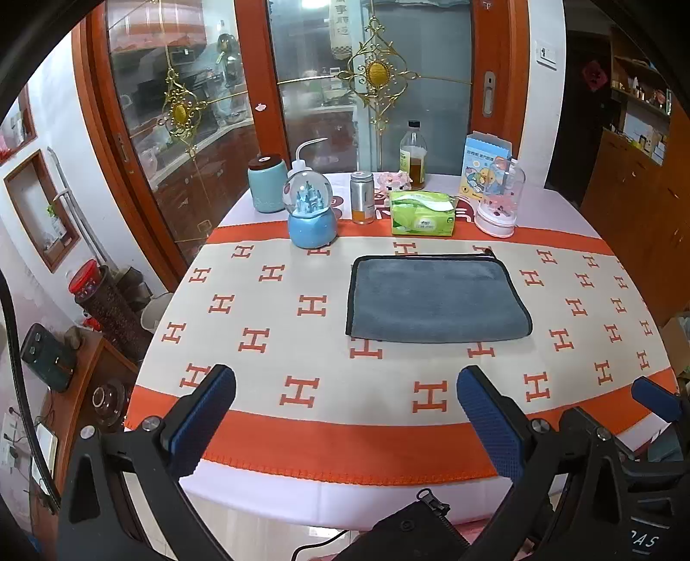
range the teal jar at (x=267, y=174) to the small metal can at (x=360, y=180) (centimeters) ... 23
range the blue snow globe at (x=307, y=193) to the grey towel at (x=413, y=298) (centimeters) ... 27
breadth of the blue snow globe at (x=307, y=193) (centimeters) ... 8
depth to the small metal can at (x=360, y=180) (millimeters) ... 516
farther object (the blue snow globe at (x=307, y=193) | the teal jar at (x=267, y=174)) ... teal jar
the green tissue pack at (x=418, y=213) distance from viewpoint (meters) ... 0.50
